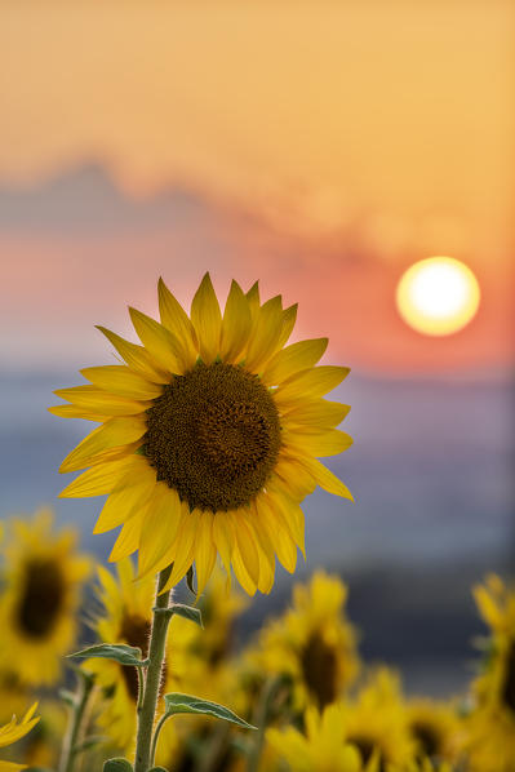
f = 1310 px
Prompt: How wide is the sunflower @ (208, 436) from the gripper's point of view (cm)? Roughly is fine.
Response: 19 centimetres

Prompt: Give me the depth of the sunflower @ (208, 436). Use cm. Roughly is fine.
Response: 83 centimetres

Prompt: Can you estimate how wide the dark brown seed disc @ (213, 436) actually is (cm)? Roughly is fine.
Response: 8 centimetres

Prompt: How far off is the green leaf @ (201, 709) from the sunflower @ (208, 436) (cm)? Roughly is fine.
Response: 17 centimetres

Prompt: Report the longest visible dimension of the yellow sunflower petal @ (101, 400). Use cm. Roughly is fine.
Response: 6 centimetres

